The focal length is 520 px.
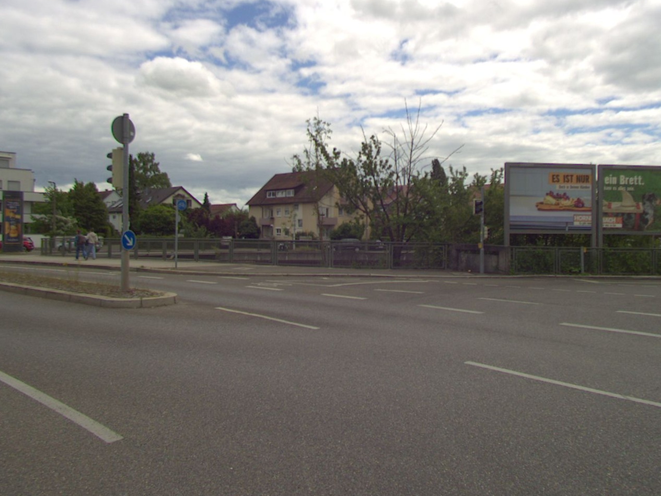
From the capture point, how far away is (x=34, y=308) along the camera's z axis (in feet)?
34.8

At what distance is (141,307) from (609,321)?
8.56 metres

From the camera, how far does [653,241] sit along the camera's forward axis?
866 inches

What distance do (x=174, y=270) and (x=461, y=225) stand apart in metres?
12.2

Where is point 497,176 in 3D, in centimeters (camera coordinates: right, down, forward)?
(695, -290, 2136)

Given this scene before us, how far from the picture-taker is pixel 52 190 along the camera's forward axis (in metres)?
64.7

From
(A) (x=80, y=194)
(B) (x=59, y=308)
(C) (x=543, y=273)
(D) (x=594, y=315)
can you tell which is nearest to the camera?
(D) (x=594, y=315)

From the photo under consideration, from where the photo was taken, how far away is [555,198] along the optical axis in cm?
2096

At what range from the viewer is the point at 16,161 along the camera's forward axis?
72440 millimetres

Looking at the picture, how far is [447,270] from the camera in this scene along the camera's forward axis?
2192 cm

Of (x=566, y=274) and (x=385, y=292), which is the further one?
(x=566, y=274)

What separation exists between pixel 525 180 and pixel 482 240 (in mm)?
3122

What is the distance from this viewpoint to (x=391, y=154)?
76.0 ft

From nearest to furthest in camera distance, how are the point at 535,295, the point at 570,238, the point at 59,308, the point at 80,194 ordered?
the point at 59,308, the point at 535,295, the point at 570,238, the point at 80,194

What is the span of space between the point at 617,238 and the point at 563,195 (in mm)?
2974

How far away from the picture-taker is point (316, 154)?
2155 centimetres

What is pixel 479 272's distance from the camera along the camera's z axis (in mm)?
21097

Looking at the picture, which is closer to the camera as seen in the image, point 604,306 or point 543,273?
point 604,306

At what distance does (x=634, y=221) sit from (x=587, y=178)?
106 inches

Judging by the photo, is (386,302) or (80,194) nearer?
(386,302)

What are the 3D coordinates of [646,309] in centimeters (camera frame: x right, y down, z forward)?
(657, 125, 1075)

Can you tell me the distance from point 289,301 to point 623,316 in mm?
6605

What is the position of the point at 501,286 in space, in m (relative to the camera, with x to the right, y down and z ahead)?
(5.52, 1.20, 16.79)
